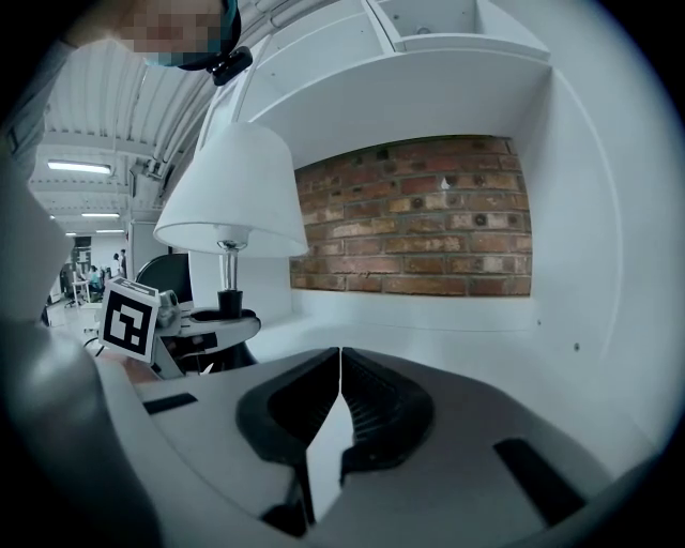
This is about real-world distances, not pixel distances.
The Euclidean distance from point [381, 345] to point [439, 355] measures 11.6 centimeters.
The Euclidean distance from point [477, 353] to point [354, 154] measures 63.6 centimeters.
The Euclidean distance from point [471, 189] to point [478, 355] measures 41.3 centimeters.
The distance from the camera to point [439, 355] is 25.4 centimeters.
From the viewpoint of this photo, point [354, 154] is 47.5 centimeters away.
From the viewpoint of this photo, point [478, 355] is 22.6 centimeters away.
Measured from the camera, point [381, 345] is 31.8 centimeters away.
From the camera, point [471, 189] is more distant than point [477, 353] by 11.7 centimeters.
